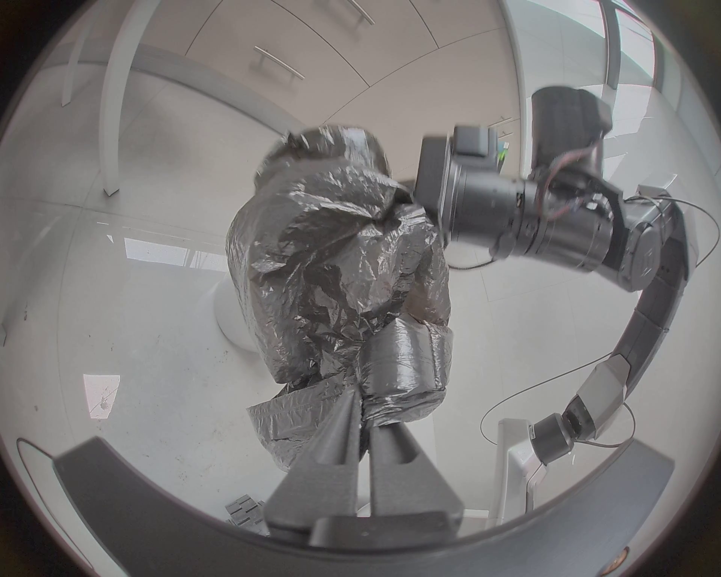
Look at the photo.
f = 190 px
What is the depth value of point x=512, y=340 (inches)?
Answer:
Approximately 29.8 inches.
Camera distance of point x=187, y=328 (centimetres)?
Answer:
Approximately 25.8 centimetres.
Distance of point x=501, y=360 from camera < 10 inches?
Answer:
No.
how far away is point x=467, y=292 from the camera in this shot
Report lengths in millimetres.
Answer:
Approximately 923 millimetres.
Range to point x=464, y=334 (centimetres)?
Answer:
Approximately 90.8 centimetres.
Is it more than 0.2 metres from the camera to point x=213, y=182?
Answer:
Yes.
